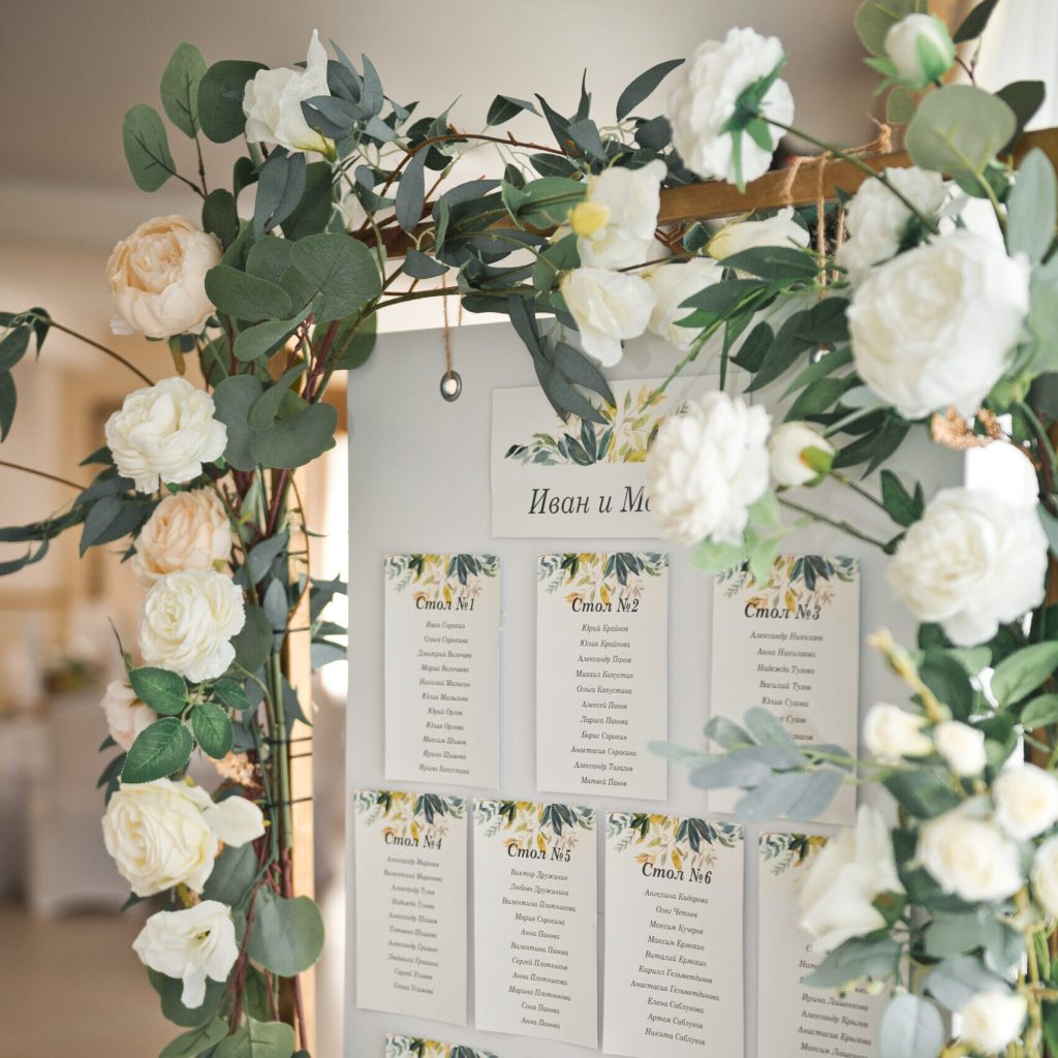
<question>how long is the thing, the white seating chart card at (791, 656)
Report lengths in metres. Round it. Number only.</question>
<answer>0.2</answer>
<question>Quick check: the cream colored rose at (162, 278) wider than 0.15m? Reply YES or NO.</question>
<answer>NO</answer>
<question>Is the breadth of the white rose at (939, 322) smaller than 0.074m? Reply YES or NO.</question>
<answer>NO</answer>
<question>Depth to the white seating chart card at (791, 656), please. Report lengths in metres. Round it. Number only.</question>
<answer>1.2</answer>
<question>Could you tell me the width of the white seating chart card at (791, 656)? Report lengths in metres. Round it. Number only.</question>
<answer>0.1</answer>
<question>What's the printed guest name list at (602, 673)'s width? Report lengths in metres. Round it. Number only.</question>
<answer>0.1</answer>
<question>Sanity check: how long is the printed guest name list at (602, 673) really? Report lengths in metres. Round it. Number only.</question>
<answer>0.2</answer>
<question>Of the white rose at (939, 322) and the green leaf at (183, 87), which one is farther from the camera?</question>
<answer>green leaf</answer>
